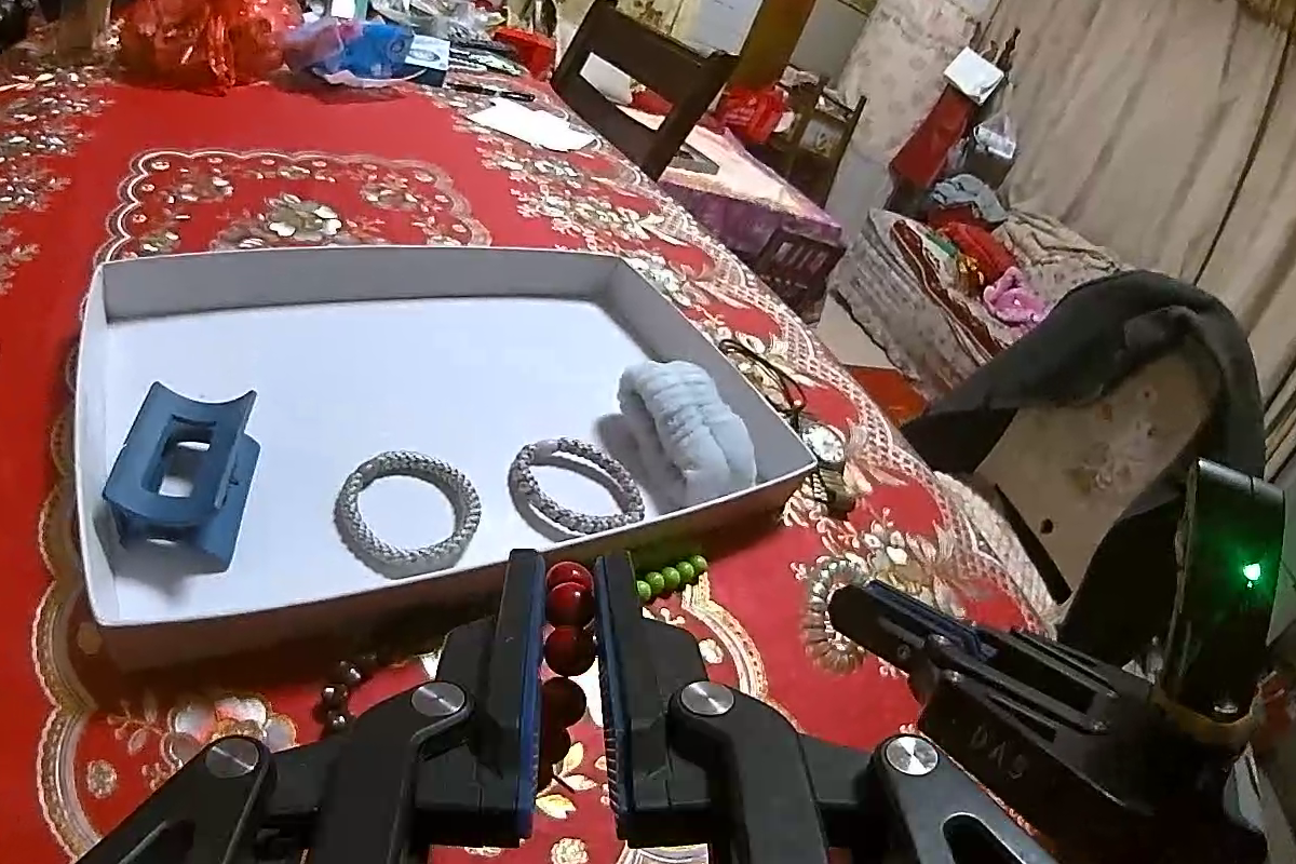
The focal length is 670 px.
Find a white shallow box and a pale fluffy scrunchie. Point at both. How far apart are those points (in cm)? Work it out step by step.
White shallow box: pixel (455, 354), depth ≈ 36.6 cm
Pale fluffy scrunchie: pixel (694, 446), depth ≈ 32.3 cm
Offset in the image plane ≈ 13.4 cm
Depth offset = 36.6 - 32.3 = 4.3 cm
Distance = √(offset in the image plane² + depth offset²) = √(13.4² + 4.3²) = 14.1 cm
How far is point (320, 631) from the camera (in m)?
0.211
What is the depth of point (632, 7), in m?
2.609
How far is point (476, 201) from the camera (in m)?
0.542
